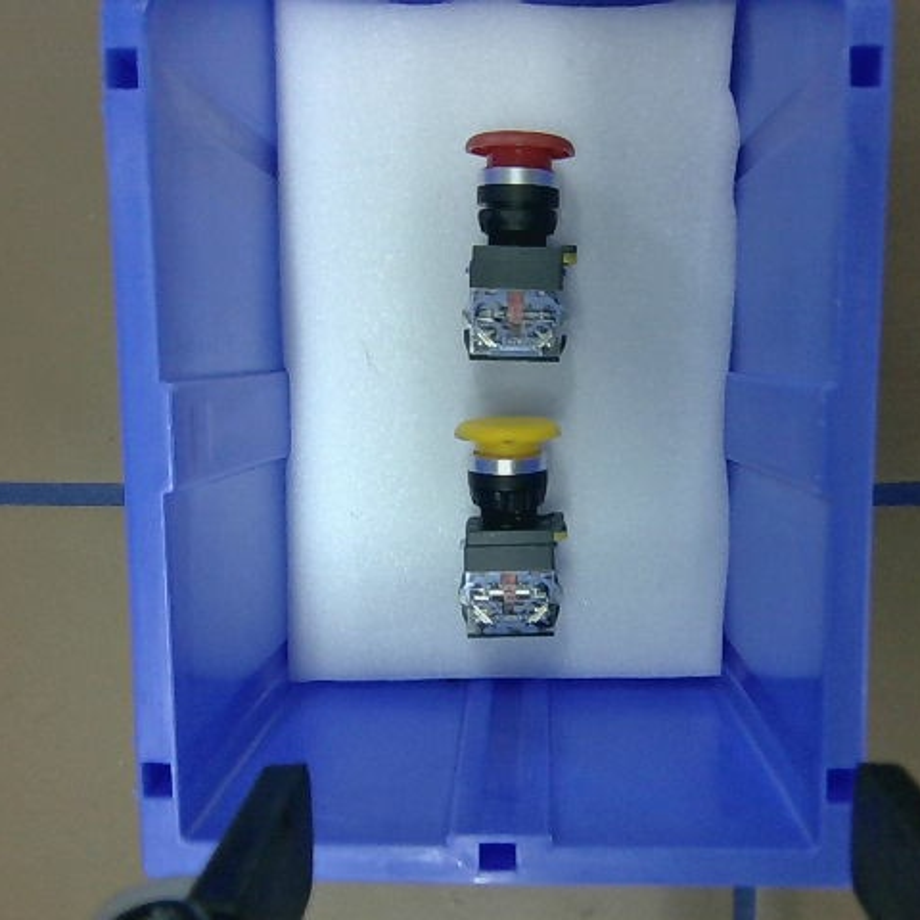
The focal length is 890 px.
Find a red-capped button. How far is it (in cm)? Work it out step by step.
Pixel: (505, 148)
Endpoints: (466, 145), (573, 152)
Size in the image = √((573 - 466)² + (152 - 145)²) = 107 px
Physical size ≈ 3.9 cm
Depth = focal length · physical size / size in the image = 890 · 3.9 / 107 = 32.4 cm
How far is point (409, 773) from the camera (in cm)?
29.8
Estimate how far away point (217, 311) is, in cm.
28.8
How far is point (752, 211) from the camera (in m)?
0.314
